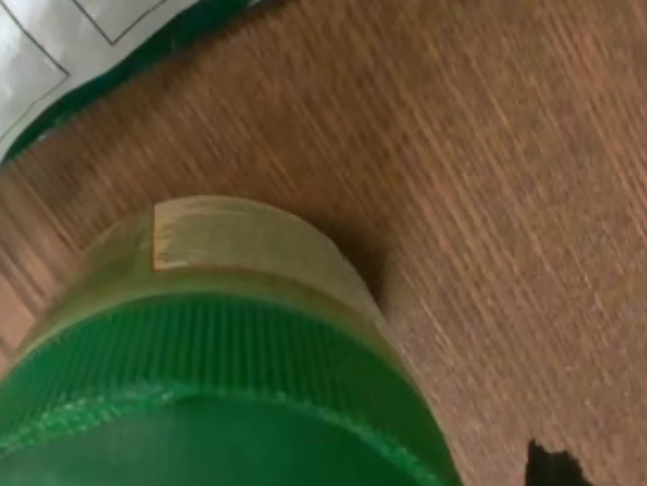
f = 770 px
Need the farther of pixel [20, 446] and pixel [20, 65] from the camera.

Pixel [20, 65] is more distant.

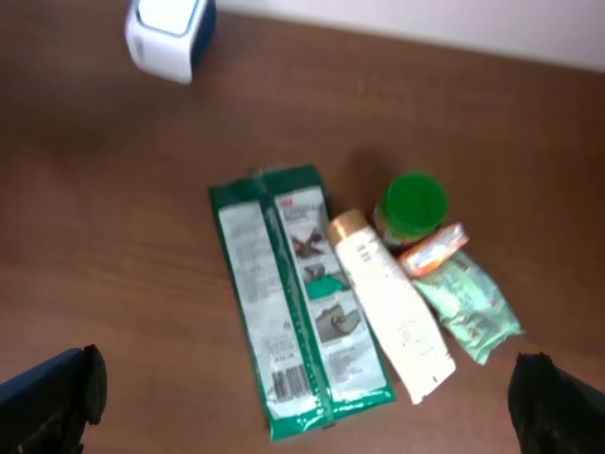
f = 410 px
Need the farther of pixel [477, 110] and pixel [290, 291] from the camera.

Pixel [477, 110] is more distant.

